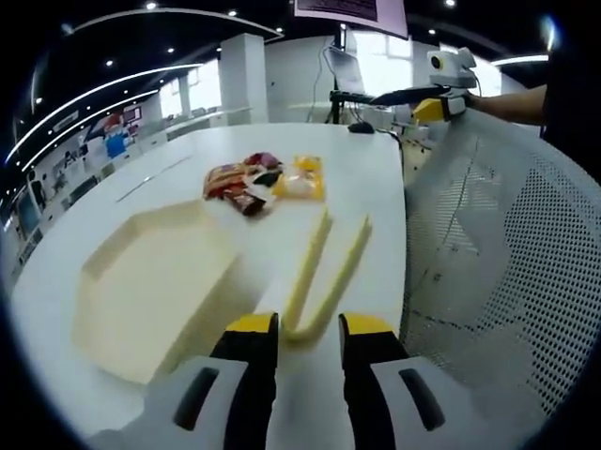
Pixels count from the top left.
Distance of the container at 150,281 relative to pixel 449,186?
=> 348 mm
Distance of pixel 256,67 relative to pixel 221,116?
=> 1741 mm
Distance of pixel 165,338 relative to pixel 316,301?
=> 122 mm
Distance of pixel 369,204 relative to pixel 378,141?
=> 384 mm
